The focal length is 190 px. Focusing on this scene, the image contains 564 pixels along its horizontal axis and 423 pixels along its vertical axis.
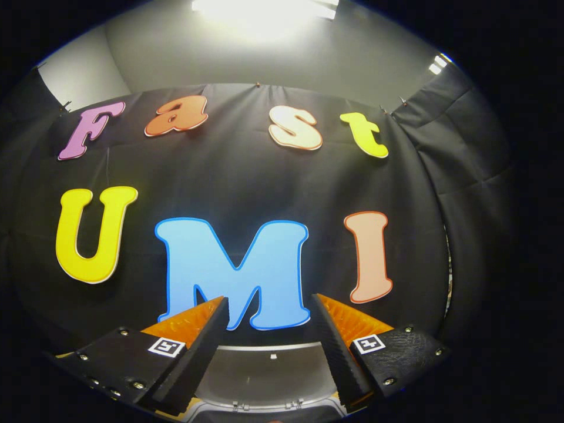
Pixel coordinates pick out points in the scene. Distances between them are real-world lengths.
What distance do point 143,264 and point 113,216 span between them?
149 millimetres

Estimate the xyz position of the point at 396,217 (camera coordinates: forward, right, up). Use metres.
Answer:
(0.503, 0.355, -0.017)

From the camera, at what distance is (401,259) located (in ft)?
1.517

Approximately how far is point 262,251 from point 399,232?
41.9 centimetres

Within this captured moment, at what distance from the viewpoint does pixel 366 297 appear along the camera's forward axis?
15.78 inches

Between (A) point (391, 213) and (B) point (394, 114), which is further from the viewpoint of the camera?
(B) point (394, 114)

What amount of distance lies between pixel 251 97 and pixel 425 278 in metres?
0.912

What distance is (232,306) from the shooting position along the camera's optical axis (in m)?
0.309

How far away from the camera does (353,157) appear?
52.8cm

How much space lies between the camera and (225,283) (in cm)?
32.2

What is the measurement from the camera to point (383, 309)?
0.400 meters

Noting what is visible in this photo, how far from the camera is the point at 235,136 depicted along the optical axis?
0.459 meters

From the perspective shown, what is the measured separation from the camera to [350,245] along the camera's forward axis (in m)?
0.436

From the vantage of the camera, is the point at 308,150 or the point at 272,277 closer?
the point at 272,277

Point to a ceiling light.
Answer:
[263, 9]

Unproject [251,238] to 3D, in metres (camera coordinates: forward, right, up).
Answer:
(0.373, -0.062, -0.063)

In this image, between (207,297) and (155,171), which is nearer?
(207,297)

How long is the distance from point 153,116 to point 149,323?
0.661 metres
